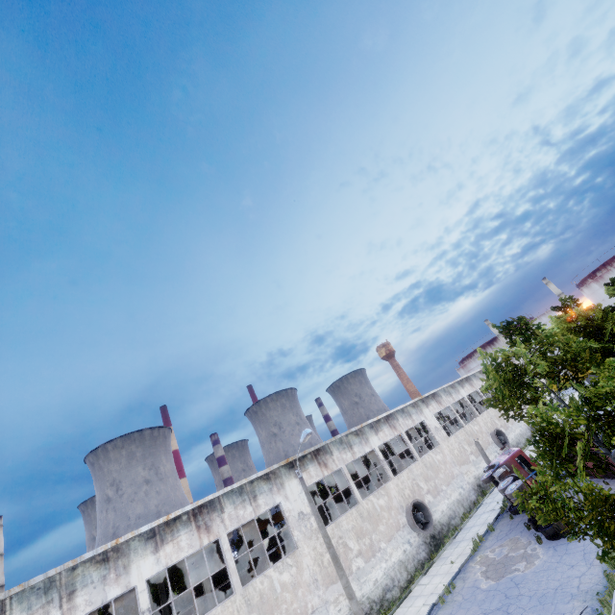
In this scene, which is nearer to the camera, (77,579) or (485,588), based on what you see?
(77,579)

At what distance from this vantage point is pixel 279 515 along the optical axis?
25.7 meters

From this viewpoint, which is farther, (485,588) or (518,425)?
(518,425)

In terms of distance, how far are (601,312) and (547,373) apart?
14211 millimetres

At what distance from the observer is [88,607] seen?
13.1 metres

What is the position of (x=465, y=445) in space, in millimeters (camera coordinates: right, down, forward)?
(16450, 14350, 32000)

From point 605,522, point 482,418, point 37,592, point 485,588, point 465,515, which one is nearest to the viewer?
point 605,522

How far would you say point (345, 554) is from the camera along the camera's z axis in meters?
19.4

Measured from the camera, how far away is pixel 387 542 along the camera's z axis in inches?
838

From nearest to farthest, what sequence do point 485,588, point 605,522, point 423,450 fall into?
point 605,522, point 485,588, point 423,450

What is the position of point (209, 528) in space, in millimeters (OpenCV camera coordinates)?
(-5395, 12133, 16844)

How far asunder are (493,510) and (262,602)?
19.0 m

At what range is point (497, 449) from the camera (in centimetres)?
3425

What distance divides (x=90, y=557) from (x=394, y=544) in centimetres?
1831

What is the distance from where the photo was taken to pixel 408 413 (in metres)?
30.8

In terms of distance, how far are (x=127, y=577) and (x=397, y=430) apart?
2207 cm

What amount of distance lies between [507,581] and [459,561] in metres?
5.20

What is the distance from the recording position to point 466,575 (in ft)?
58.0

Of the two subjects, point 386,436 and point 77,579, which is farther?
point 386,436

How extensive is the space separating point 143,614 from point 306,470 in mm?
11000

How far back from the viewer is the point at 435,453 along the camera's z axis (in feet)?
95.6

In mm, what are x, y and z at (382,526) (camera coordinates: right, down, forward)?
(5370, 15563, 21891)

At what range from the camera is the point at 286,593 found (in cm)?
1672
